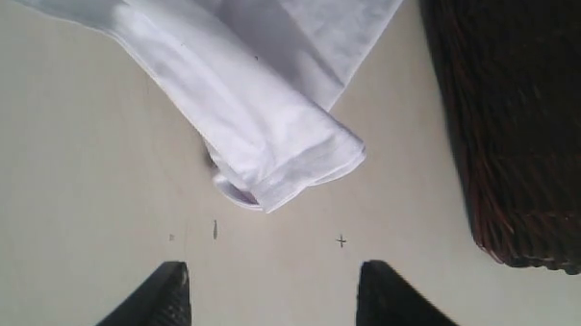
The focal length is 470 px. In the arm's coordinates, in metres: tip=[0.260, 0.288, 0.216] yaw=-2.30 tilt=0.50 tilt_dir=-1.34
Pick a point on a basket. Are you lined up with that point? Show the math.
Basket: at (514, 96)
Spot straight below the gripper: (170, 224)
Gap right in the image ≈ 0.239 m
Gap up in the image ≈ 0.098 m
Image right, in the arm's axes = (cos(yaw), sin(yaw)) = (cos(-2.30), sin(-2.30)) = (-0.666, -0.746)
Image up, in the arm's axes = (-sin(yaw), cos(yaw)) = (0.746, -0.666)
Move = gap right × image right + gap up × image up = 0.239 × (-0.666, -0.746) + 0.098 × (0.746, -0.666) = (-0.086, -0.244) m
Goal = tip + move = (0.260, 0.288) + (-0.086, -0.244) = (0.174, 0.044) m
Length of the move = √((-0.086)² + (-0.244)²) = 0.259 m
Lined up (within 0.02 m)? 0.259 ≥ 0.02, so no
